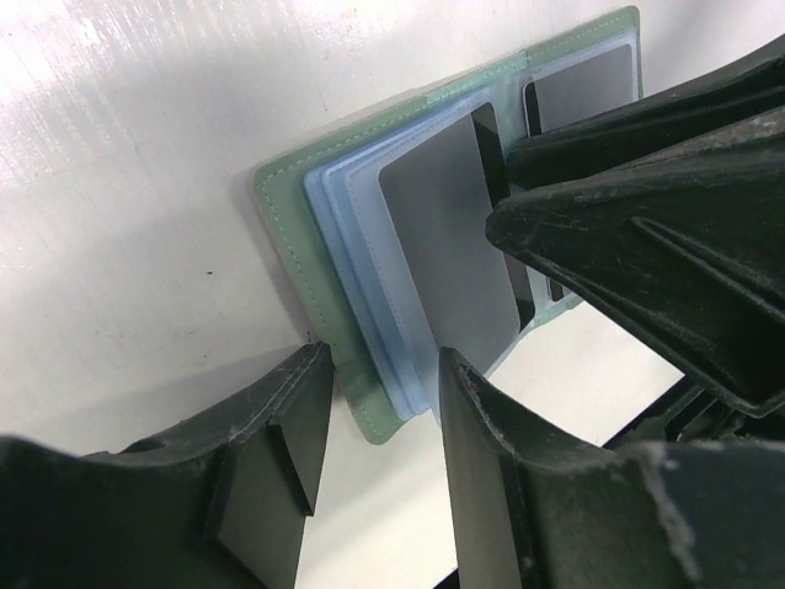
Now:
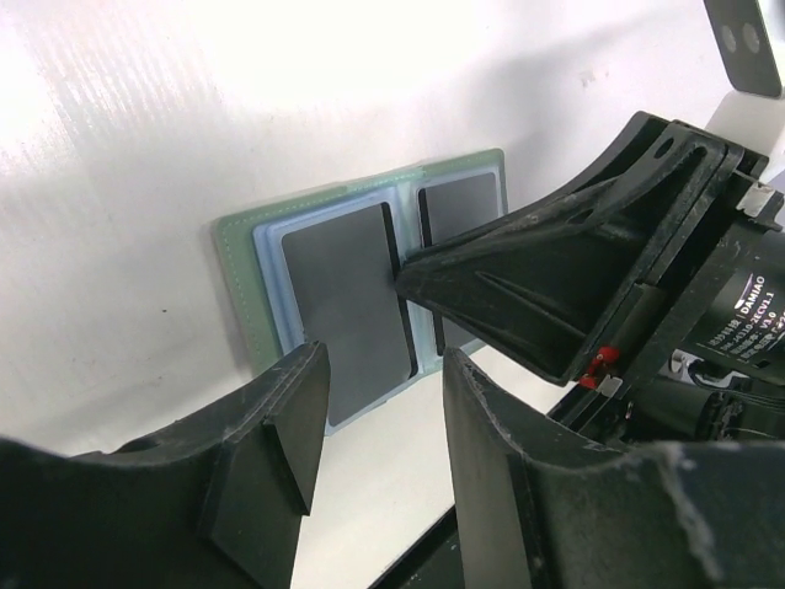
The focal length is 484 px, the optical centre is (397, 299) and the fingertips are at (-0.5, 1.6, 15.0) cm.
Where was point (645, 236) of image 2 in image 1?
out of view
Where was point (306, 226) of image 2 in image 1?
[376, 163]
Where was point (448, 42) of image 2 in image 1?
out of view
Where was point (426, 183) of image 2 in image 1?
[534, 75]
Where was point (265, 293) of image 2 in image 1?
[329, 261]
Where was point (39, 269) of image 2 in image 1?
[48, 217]
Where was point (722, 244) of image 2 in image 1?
out of view
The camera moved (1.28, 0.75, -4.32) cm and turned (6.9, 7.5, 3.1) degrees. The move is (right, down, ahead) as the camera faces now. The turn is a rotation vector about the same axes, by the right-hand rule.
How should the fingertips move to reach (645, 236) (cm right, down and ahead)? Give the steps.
Same point in image 1: out of view, so can't triangulate
Estimated depth ≈ 16.6 cm
Right of the camera = (x - centre x) * depth / focal length = (645 - 397) * 16.6 / 484 = 8.5 cm
Down from the camera = (y - centre y) * depth / focal length = (236 - 299) * 16.6 / 484 = -2.2 cm
Offset = (right, down, depth) - fingertips = (8.5, -2.2, 16.6) - (-0.5, 1.6, 15.0) = (9.0, -3.8, 1.6) cm
Would closing now pinch that exact spot? no
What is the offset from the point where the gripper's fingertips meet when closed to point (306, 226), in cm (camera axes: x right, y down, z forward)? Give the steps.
Same point in image 1: (376, 163)
Lens distortion: small
Without the rotation = (376, 163) rotated by (-6.9, -7.5, -3.1) degrees = (307, 226)
Shift in x = 307 - 306 = 1 px, too small to triangulate
Estimated depth ≈ 18.9 cm
Right of the camera = (x - centre x) * depth / focal length = (306 - 397) * 18.9 / 484 = -3.6 cm
Down from the camera = (y - centre y) * depth / focal length = (226 - 299) * 18.9 / 484 = -2.9 cm
Offset = (right, down, depth) - fingertips = (-3.6, -2.9, 18.9) - (-0.5, 1.6, 15.0) = (-3.1, -4.5, 3.9) cm
Would closing now pinch that exact spot? no
